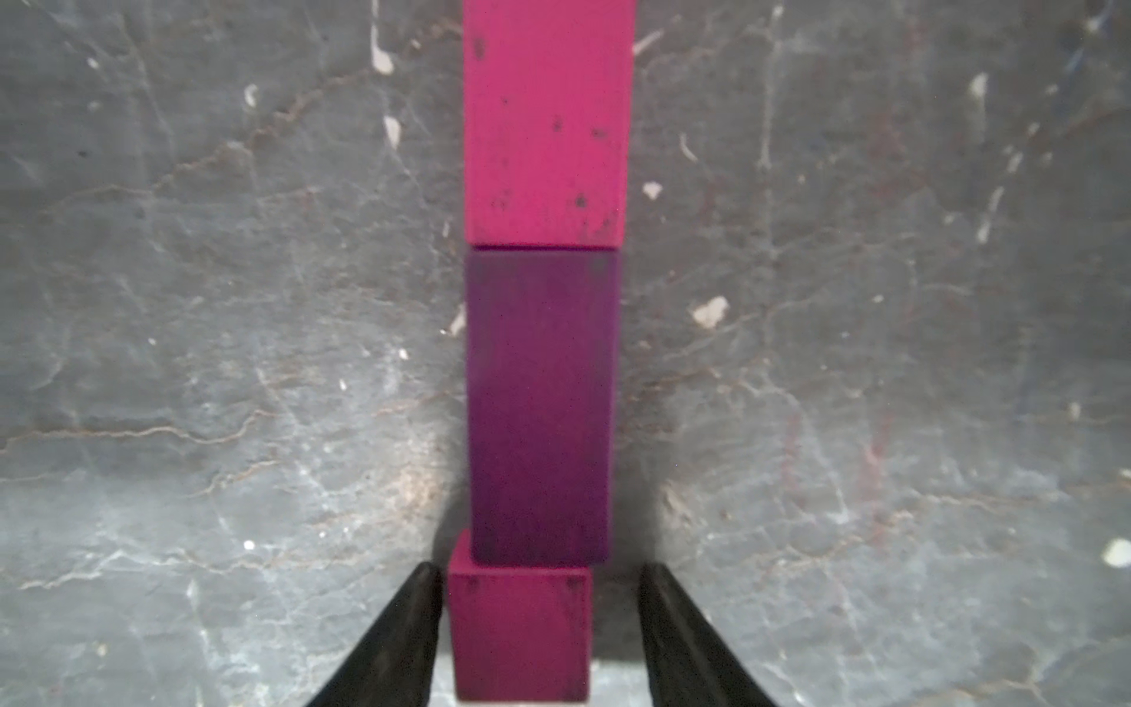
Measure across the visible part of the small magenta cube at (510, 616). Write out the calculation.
Actual span ≈ 3.0 cm
Endpoints: (450, 616), (592, 616)
Span in the image = 592 − 450 = 142 px
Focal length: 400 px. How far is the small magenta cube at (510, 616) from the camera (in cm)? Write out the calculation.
Distance = focal length × actual span / span in the image = 400 × 3.0 / 142 = 8.5 cm
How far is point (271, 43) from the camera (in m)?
0.080
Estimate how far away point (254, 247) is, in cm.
8.7
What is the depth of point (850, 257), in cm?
8.3
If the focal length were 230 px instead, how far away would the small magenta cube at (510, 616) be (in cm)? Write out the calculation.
Distance = focal length × actual span / span in the image = 230 × 3.0 / 142 = 4.9 cm
